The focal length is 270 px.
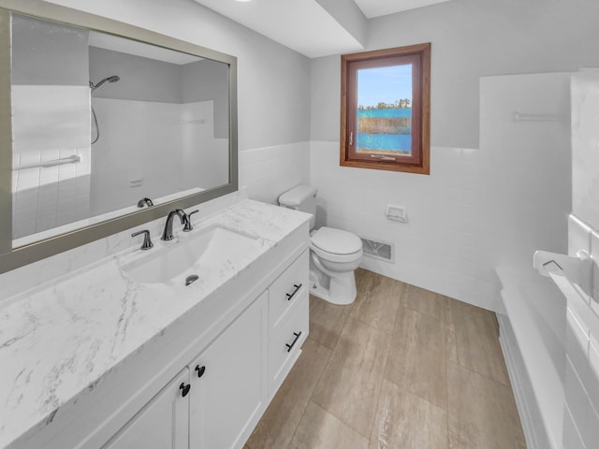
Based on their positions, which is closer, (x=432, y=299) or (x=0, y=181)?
(x=0, y=181)

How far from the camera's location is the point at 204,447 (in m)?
0.94

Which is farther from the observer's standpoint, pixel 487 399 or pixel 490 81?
pixel 490 81

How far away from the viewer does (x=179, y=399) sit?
81 centimetres

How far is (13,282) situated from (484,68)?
8.73 ft

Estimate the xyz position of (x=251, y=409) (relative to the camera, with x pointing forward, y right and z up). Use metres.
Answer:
(1.19, -0.21, -0.80)

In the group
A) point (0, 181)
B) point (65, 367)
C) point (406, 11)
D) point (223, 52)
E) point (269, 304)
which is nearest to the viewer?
point (65, 367)

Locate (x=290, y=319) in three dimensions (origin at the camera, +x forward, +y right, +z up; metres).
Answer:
(1.48, -0.05, -0.51)

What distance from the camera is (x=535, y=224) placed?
1822 mm

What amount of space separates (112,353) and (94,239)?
63cm

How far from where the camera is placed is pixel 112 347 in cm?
65

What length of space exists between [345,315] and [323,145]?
1567mm

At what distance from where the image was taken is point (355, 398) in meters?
1.43

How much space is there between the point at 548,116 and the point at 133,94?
7.55 feet

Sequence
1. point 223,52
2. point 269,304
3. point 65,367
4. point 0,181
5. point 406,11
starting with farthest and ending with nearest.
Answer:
point 406,11 → point 223,52 → point 269,304 → point 0,181 → point 65,367

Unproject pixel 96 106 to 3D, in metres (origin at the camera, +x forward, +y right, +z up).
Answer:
(1.06, -0.78, 0.46)

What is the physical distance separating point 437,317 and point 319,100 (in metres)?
2.11

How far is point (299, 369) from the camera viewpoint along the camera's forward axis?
63.2 inches

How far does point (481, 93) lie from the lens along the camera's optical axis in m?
1.87

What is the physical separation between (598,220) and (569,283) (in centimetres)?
21

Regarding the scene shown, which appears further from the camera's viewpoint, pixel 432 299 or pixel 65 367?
pixel 432 299

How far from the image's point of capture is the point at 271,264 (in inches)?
49.1

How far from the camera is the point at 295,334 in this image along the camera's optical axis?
5.08 ft
